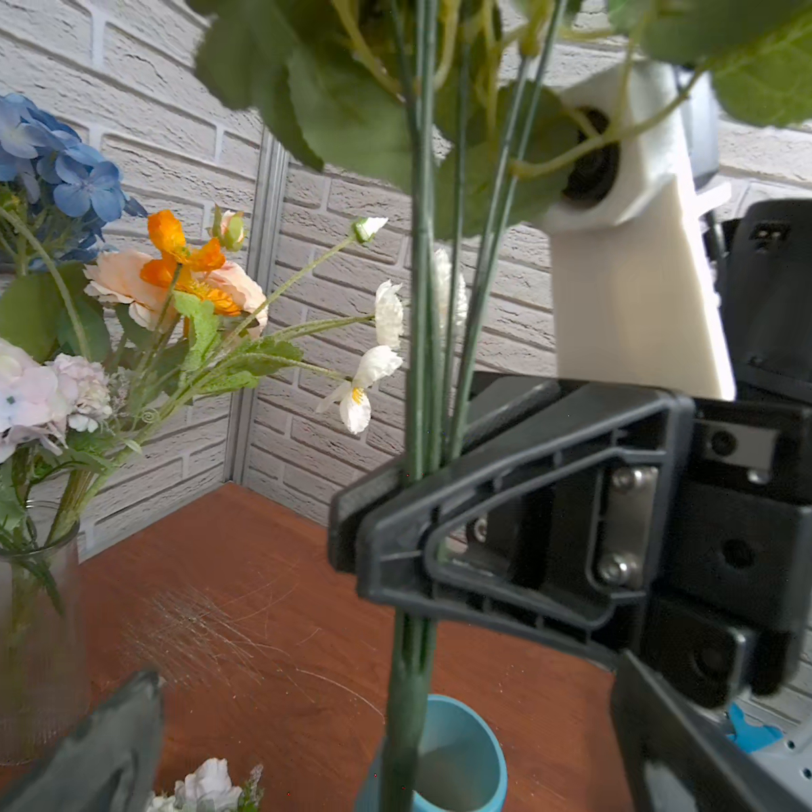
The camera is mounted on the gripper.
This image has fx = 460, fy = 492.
Where does the blue vase near (x=462, y=782) sit laterally compared with the fingertips (mm)? -> That's 46 mm to the right.
Figure out the distance from the fingertips to the green stem near (x=19, y=227). (Unit: mm) -> Something like 400 mm.
Forward gap along the gripper's axis between gripper tips and the blue vase near (x=462, y=782) (mm)? -> Close to 94 mm.
In the wrist-mounted camera's picture, how far above or below the tool's aim does the blue vase near (x=462, y=782) appear (mm)? -> Moving 218 mm down aligns it.
